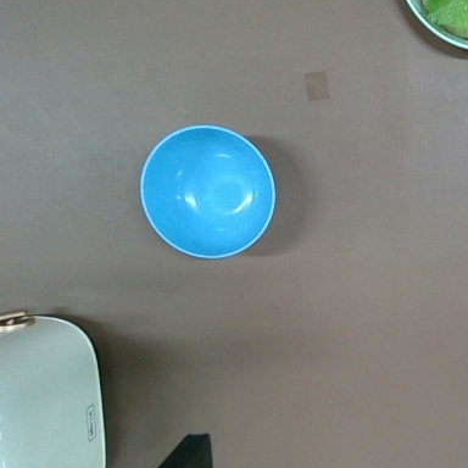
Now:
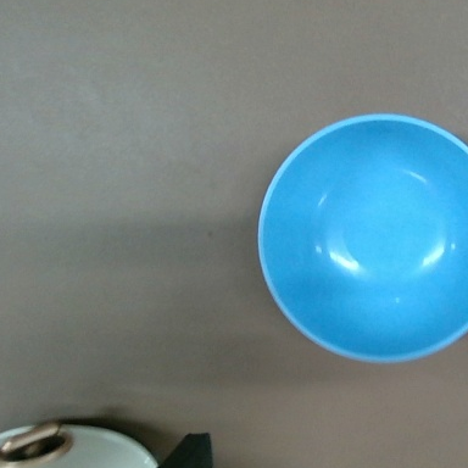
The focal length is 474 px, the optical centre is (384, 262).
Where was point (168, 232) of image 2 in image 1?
[92, 195]
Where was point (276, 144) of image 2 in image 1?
[155, 143]
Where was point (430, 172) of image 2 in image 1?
[239, 156]
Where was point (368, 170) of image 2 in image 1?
[205, 156]
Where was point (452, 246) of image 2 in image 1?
[256, 195]
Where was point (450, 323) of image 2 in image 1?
[249, 237]
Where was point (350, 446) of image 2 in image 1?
[210, 324]
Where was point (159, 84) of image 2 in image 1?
[84, 109]
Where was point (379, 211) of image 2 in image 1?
[215, 179]
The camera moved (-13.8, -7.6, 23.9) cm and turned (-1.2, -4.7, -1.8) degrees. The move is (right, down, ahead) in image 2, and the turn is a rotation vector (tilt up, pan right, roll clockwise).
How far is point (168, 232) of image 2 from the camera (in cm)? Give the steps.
Same point in image 1: (92, 195)
Lens distortion: small
Corrected for the turn = (92, 195) rotated by (1.2, 4.7, 1.8) degrees = (145, 180)
Parallax in y = 180 - 232 = -52 px
Pixels from centre = 180 - 262 = -82 px
Depth = (focal length · move down - pixels from centre · move ahead) / parallax = (474 · (-7.6) - (-82) · 23.9) / (-52) = (-3602.4 - (-1959.8)) / (-52) = -1642.6 / (-52) = 31.6 cm
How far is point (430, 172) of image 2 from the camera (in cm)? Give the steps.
Same point in image 1: (239, 156)
Lens distortion: small
Corrected for the turn = (239, 156) rotated by (1.2, 4.7, 1.8) degrees = (283, 144)
Parallax in x = 283 - 430 = -147 px
Pixels from centre = 283 - 384 = -101 px
Depth = (focal length · move right - pixels from centre · move ahead) / parallax = (474 · (-13.8) - (-101) · 23.9) / (-147) = (-6541.2 - (-2413.9)) / (-147) = -4127.3 / (-147) = 28.1 cm
